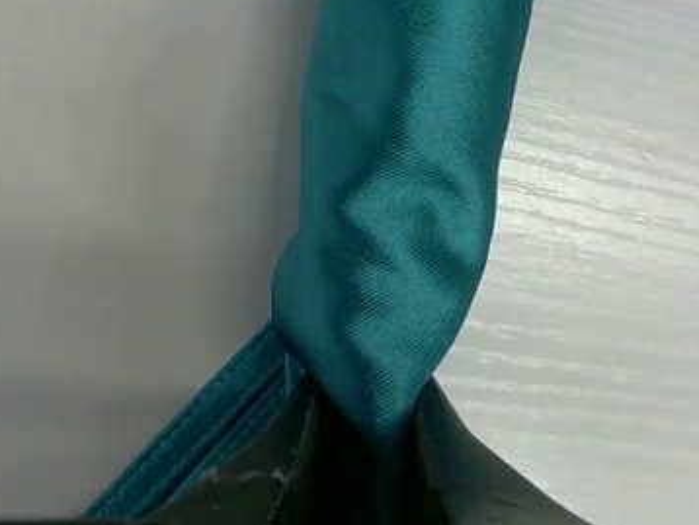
- Q: distance between the spot at (116, 285) and the spot at (467, 184)?
A: 0.15 m
B: 0.07 m
- B: 0.07 m
- Measure the spot at (342, 43) to the spot at (129, 174), straight line.
A: 0.02 m
B: 0.05 m
- B: 0.05 m
- What is the distance between the camera and the spot at (467, 184)?
A: 0.13 m
B: 0.24 m
- A: 0.13 m
- If I drew a straight line from the spot at (315, 141) to the spot at (680, 161), how long would it be?
A: 0.18 m
B: 0.09 m
- B: 0.09 m
- What distance separates the spot at (116, 285) from the camera?
A: 0.15 m
B: 0.22 m
- A: 0.15 m
- How far from the camera would you say the spot at (680, 161) is?
A: 0.17 m
B: 0.37 m
- A: 0.17 m
